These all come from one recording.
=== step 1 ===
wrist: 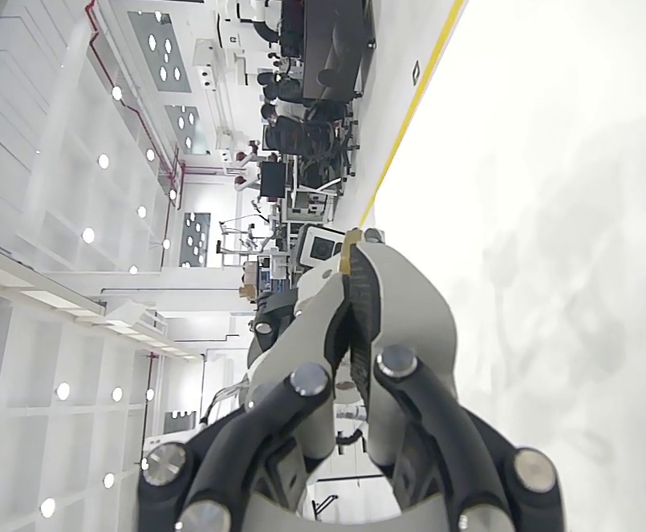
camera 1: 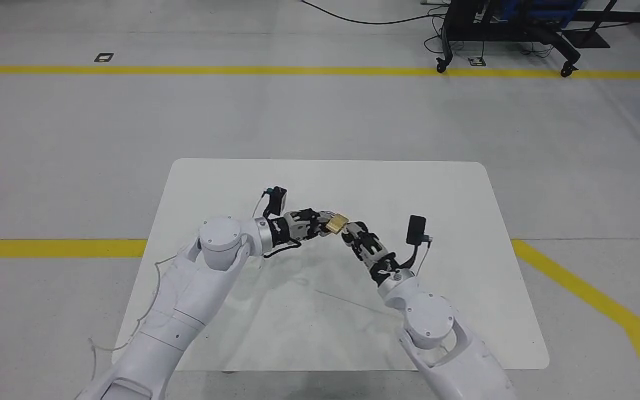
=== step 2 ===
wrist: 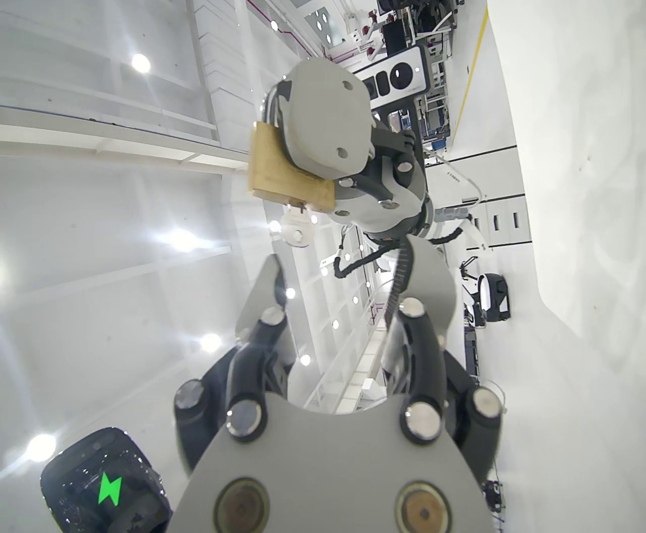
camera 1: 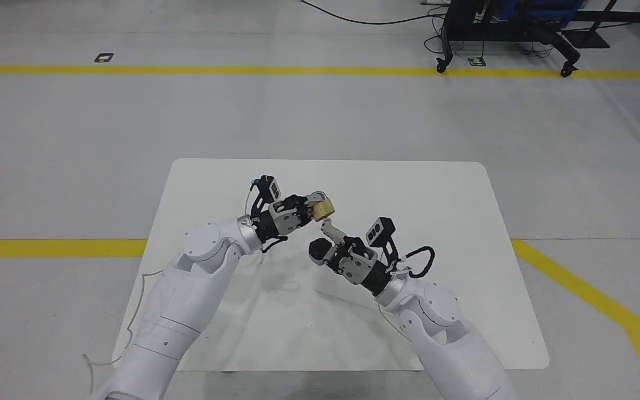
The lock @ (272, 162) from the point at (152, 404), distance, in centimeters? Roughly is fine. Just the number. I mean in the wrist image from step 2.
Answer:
387
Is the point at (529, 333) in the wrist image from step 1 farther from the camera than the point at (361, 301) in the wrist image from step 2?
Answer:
No
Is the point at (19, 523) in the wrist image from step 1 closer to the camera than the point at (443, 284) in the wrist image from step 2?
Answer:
No
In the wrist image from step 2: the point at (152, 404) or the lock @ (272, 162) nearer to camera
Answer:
lock @ (272, 162)
